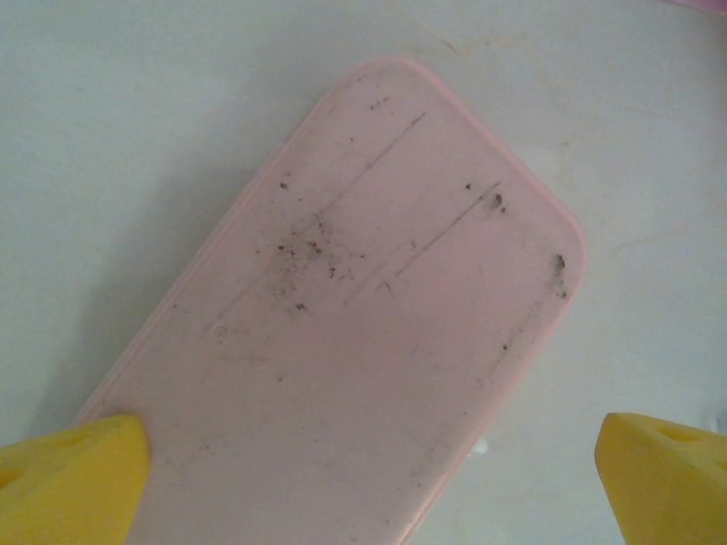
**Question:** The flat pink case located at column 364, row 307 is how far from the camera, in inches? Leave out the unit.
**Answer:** 3.9

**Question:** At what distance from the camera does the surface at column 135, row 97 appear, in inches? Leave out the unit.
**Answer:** 4.4

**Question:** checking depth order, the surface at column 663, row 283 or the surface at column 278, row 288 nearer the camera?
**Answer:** surface at column 278, row 288

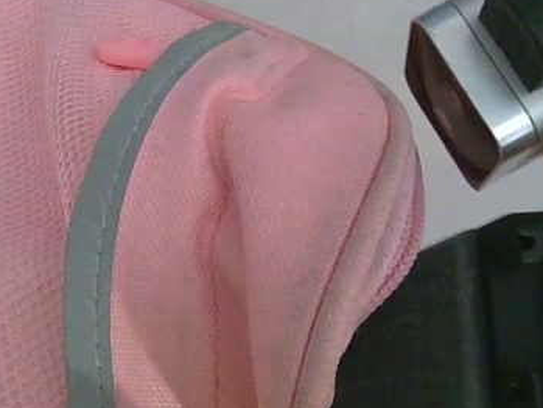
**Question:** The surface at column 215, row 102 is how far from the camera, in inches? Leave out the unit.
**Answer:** 5.8

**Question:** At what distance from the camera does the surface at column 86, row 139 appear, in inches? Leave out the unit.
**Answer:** 7.0

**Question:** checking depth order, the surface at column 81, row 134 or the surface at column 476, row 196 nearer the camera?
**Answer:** surface at column 81, row 134

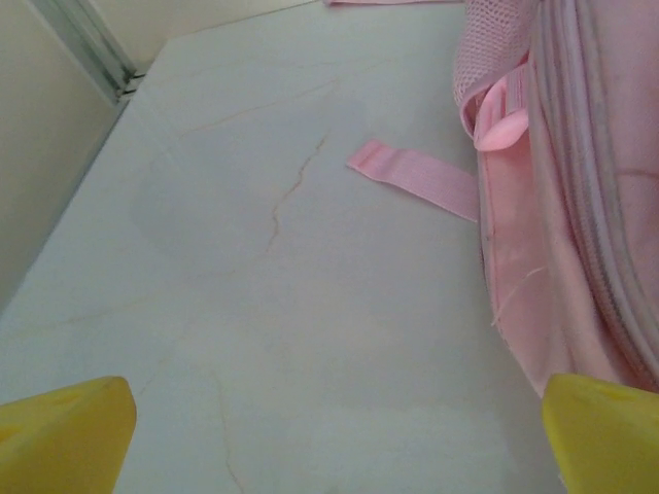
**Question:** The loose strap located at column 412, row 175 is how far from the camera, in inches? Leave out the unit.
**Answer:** 9.2

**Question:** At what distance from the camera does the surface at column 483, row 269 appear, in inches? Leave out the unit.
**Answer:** 7.4

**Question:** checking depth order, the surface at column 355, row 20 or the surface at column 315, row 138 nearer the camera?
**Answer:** surface at column 315, row 138

